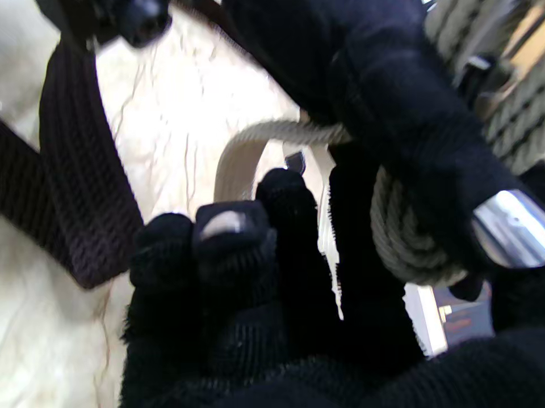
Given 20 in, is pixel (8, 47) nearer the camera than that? yep
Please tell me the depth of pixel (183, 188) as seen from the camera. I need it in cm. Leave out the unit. 26.8
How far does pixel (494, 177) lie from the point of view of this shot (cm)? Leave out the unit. 5.9
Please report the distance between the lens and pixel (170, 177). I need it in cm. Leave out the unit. 26.0
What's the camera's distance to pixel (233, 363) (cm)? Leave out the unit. 7.1
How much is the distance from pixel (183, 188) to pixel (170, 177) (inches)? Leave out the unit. 0.6
